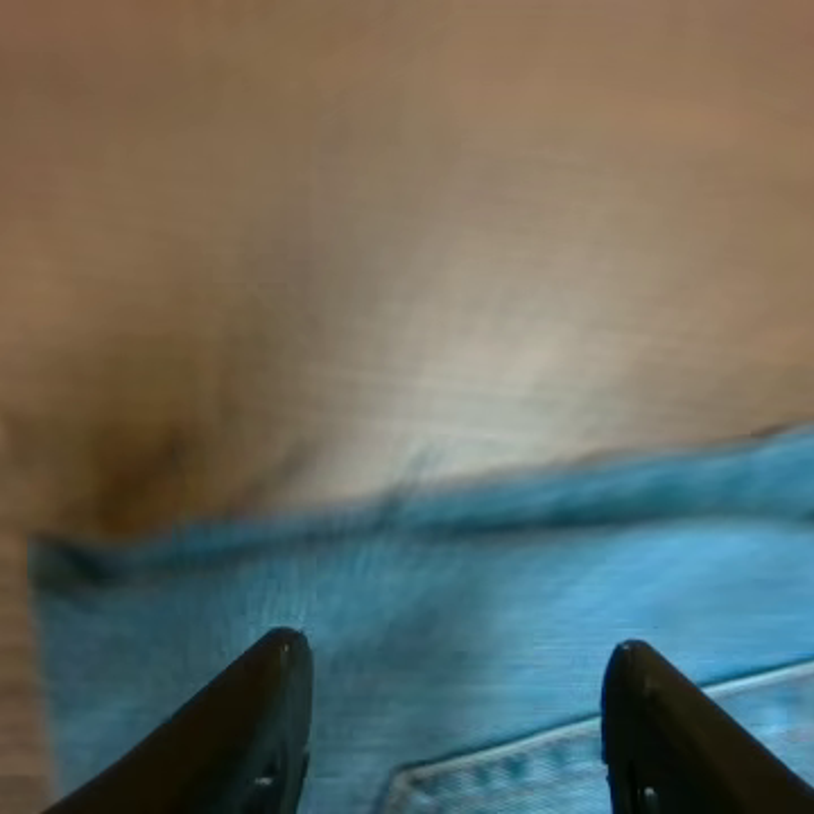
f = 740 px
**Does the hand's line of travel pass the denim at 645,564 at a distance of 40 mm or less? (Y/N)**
N

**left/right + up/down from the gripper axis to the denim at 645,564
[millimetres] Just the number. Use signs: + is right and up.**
52, -57

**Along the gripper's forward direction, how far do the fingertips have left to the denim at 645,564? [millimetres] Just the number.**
95

